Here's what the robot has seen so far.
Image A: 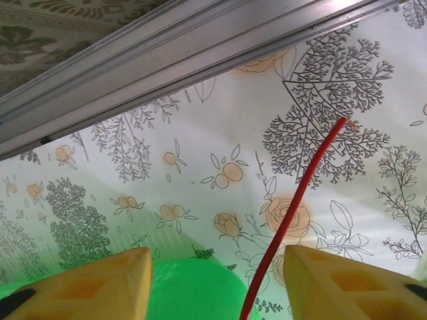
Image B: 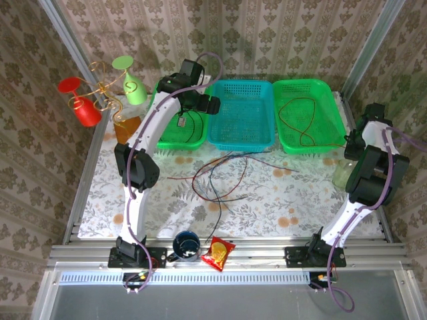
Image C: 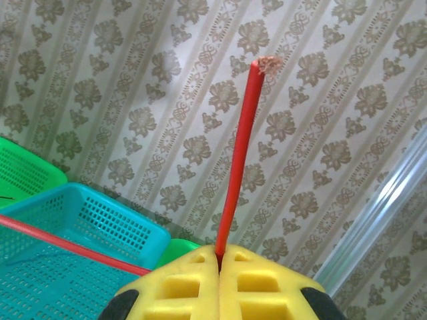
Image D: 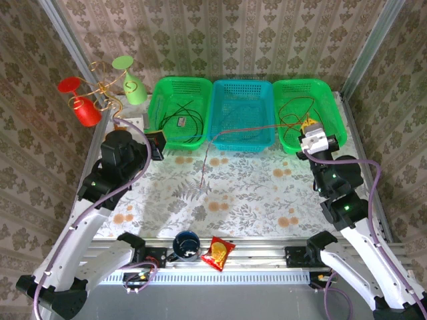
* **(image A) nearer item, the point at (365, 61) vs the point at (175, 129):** The point at (365, 61)
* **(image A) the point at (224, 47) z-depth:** 14.0cm
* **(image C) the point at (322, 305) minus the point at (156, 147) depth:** -55.3cm
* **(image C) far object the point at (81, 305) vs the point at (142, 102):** The point at (142, 102)
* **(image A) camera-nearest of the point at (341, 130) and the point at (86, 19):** The point at (341, 130)
